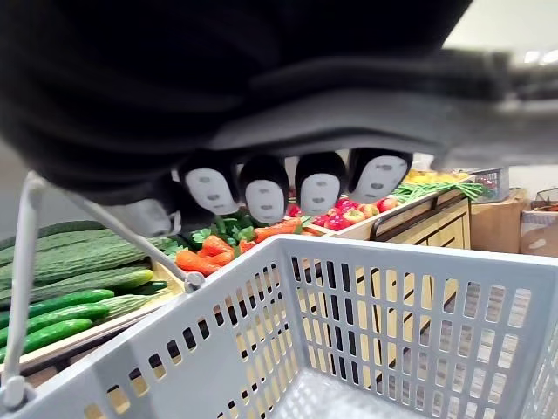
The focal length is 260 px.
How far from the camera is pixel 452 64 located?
0.050 m

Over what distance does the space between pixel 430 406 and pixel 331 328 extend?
0.117 m

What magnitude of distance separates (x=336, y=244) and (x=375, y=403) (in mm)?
177

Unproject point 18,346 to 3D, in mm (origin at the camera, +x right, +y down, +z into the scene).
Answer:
(-136, 67, 139)

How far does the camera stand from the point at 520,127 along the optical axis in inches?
2.09

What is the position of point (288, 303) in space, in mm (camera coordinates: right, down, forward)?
(19, 95, 304)

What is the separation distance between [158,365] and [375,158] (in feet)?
0.694

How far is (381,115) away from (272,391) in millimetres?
314

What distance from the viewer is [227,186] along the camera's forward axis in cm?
8.0

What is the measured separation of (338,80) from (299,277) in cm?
27.8

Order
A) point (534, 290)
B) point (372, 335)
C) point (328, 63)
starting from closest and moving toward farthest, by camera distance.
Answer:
point (328, 63) < point (534, 290) < point (372, 335)

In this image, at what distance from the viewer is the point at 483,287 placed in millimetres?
202

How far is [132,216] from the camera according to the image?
0.082 m

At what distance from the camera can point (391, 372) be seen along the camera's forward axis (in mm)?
277

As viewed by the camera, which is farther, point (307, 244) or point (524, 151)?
point (307, 244)

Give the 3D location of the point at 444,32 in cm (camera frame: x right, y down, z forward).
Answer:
(3.1, -3.3, 4.6)

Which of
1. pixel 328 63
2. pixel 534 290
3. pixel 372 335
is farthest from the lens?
pixel 372 335

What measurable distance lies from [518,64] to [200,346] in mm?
247

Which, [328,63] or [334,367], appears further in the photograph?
[334,367]

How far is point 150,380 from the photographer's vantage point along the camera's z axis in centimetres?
19.1

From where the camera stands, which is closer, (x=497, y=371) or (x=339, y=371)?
(x=497, y=371)

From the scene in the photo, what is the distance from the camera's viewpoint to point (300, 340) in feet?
1.046

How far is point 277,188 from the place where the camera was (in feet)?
0.260
